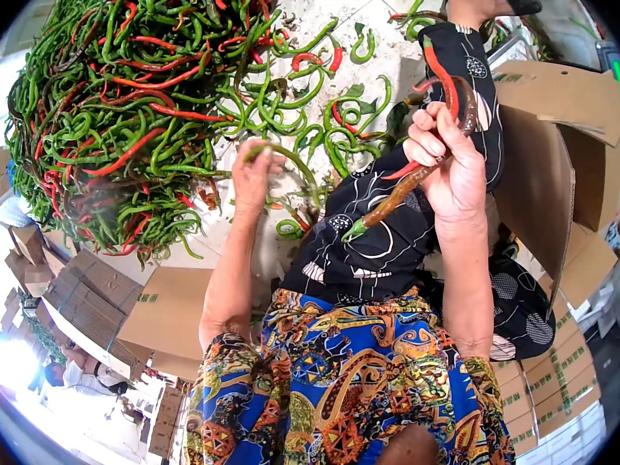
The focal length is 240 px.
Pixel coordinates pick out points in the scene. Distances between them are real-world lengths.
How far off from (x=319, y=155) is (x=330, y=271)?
30.2 cm

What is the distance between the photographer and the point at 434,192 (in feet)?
0.73

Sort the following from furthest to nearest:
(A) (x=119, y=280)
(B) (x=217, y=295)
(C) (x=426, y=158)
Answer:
1. (A) (x=119, y=280)
2. (B) (x=217, y=295)
3. (C) (x=426, y=158)

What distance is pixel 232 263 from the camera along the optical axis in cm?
36.5

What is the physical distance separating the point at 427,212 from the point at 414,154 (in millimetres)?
81

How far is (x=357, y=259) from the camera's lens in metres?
0.29

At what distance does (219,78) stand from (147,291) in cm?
66.1

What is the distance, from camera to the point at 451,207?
0.21 meters

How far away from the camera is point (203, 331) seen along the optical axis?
0.32 meters

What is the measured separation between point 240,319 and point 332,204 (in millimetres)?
246

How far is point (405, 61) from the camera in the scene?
0.38 meters

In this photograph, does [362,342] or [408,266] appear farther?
[408,266]

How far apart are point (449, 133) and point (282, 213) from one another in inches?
18.55

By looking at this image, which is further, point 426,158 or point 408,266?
point 408,266

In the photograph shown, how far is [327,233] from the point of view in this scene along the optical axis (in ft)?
1.10

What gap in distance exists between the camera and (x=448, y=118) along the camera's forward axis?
0.17 metres

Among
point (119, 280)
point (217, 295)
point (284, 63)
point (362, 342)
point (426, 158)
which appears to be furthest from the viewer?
point (119, 280)

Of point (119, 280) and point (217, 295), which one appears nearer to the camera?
point (217, 295)

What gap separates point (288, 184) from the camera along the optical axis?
56.1cm

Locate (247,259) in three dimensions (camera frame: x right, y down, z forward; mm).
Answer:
(-105, 45, 388)

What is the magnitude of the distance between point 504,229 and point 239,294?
2.563 feet

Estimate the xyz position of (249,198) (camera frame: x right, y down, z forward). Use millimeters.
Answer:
(-95, -55, 367)

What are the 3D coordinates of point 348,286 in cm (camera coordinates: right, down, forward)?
(5.1, 7.1, 31.0)
